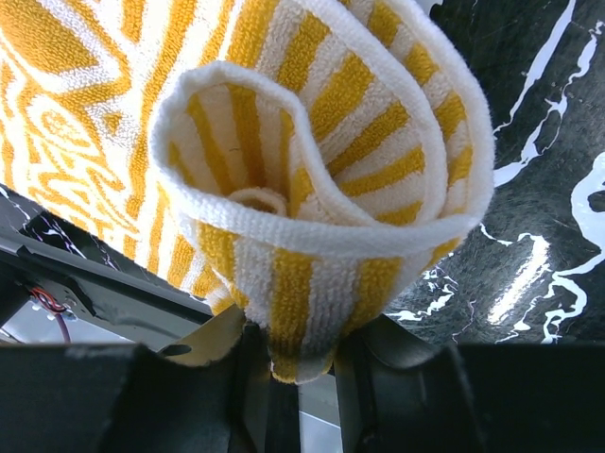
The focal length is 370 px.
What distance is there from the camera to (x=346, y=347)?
90mm

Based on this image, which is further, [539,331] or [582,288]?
[539,331]

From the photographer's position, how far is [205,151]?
0.320 ft

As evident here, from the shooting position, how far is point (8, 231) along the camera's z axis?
0.351 m

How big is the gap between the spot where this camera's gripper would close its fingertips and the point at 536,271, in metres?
0.098

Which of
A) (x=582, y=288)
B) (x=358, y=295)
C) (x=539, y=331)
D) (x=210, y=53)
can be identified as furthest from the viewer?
(x=539, y=331)

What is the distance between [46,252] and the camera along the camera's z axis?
35.5 centimetres

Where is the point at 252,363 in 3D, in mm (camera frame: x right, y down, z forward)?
(-12, 30, 84)

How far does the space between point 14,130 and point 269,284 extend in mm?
163

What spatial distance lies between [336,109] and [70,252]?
12.75 inches

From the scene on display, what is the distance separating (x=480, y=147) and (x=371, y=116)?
28mm

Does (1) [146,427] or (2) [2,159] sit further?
(2) [2,159]

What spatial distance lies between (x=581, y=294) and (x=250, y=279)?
146 mm

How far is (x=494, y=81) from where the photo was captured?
0.108m

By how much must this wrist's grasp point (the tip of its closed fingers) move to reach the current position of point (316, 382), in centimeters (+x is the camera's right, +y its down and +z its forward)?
(1.1, 11.6, 17.9)

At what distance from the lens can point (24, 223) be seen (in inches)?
12.64

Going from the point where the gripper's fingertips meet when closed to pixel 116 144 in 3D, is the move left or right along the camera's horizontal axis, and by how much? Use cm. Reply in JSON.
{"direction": "left", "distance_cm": 7.5}

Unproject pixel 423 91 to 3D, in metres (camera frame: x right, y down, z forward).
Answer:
(0.029, -0.035, 0.092)

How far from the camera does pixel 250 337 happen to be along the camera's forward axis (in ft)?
0.275

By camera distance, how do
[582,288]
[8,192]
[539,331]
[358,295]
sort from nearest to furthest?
1. [358,295]
2. [582,288]
3. [539,331]
4. [8,192]

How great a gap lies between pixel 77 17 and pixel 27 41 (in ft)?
0.074

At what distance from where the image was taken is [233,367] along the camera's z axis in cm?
6.4

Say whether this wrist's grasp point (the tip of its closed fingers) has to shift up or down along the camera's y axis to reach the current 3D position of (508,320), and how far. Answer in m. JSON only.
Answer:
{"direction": "down", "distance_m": 0.025}

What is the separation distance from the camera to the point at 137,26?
0.117 metres

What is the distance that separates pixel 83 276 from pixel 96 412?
1.254 ft

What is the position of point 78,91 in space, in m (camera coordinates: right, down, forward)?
(-0.085, -0.052, 0.137)
